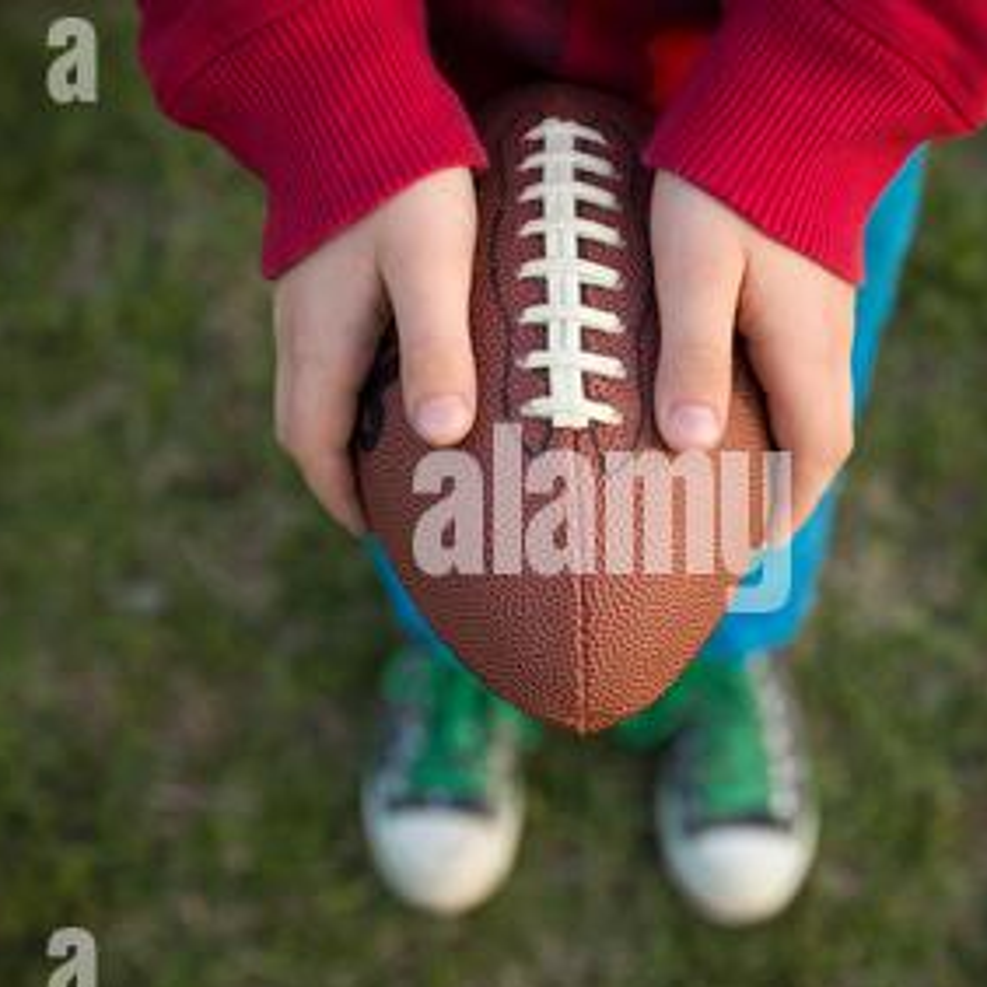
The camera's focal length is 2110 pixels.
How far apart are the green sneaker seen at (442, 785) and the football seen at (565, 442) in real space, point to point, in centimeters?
About 44.6 centimeters, straight-line.
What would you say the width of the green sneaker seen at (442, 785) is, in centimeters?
About 8.8 centimeters, judging by the image.
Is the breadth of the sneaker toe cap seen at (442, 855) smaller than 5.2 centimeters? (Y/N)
N
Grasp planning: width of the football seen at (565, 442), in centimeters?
It measures about 15.4 centimeters.
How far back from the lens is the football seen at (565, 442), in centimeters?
Approximately 76.4 centimeters.
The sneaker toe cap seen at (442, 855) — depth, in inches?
Around 45.5 inches.
